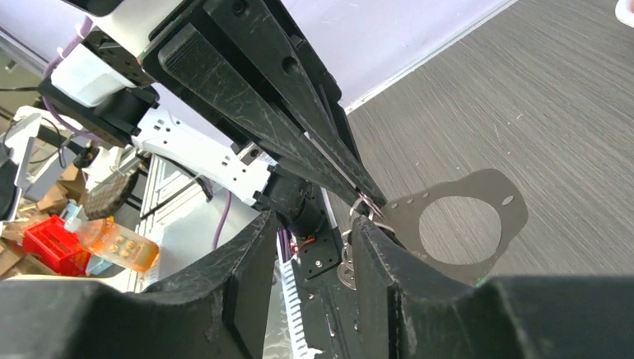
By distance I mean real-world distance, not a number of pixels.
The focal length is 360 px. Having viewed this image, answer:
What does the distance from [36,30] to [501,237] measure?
2.676 ft

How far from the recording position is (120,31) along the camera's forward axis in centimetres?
15.8

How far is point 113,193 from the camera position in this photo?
162.5cm

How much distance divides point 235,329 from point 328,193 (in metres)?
0.601

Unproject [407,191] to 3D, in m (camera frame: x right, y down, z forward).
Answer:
(0.146, 0.019, 0.575)

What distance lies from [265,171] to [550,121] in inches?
16.59

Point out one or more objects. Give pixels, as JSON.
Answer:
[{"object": "keyring", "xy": [347, 276]}]

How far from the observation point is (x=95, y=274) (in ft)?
8.665

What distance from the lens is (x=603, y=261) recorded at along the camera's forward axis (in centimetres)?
38.2

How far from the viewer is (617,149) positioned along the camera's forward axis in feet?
1.419

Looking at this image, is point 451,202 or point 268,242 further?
point 451,202

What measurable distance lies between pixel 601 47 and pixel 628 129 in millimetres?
160

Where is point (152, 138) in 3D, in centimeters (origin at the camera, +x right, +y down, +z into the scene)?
(-22.5, -5.6, 48.9)

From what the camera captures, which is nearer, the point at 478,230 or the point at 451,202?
the point at 478,230

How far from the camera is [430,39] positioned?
0.789 metres

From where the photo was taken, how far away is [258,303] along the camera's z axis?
10.5cm

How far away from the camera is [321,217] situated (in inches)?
24.76

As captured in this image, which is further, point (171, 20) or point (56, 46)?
point (56, 46)
